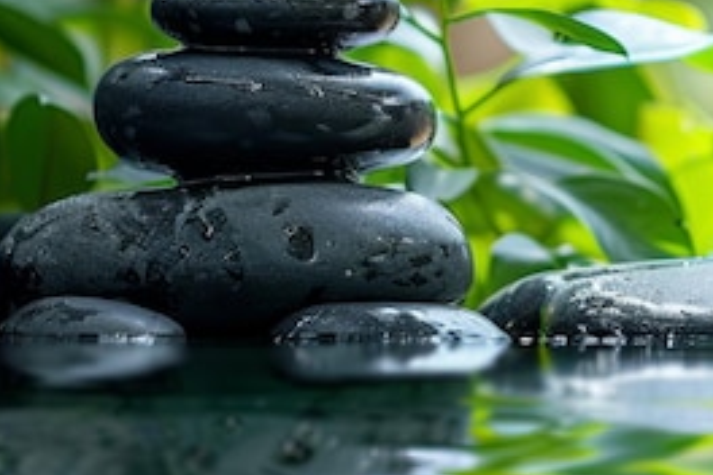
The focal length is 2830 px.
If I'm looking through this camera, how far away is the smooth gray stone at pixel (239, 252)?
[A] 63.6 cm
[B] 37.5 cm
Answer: [A]
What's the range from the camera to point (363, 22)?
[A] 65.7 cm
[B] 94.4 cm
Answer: [A]
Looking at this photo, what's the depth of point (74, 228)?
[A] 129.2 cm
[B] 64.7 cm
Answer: [B]
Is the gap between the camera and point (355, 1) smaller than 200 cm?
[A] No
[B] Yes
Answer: [B]
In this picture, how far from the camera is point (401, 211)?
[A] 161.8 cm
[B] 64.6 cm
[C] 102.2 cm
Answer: [B]
